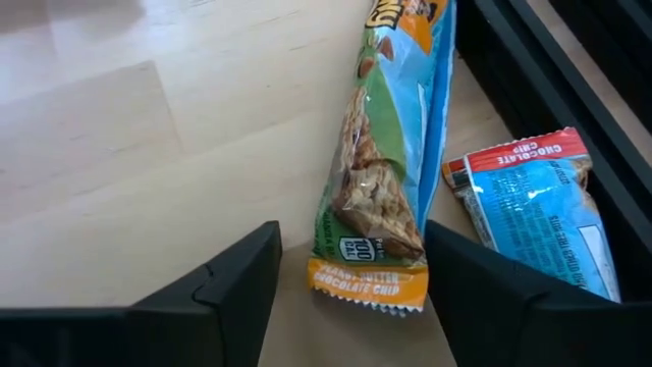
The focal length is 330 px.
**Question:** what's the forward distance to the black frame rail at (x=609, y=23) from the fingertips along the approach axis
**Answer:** 49 millimetres

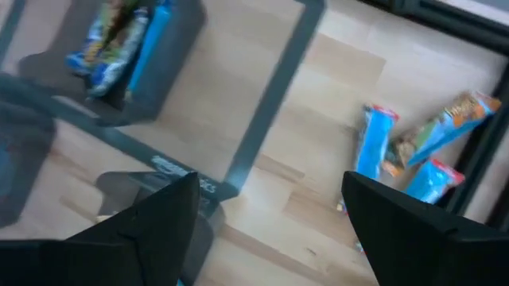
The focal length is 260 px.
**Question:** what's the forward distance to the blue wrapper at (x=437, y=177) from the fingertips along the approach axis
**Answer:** 146 millimetres

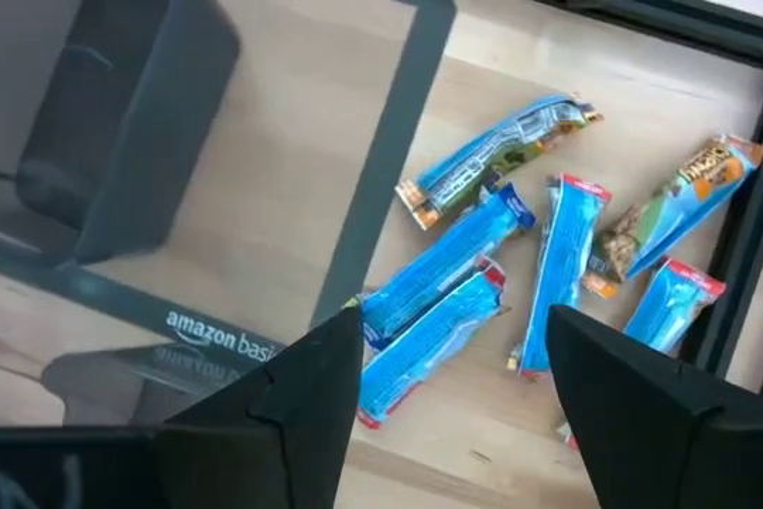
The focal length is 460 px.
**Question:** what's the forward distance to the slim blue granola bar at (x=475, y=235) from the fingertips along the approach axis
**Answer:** 176 millimetres

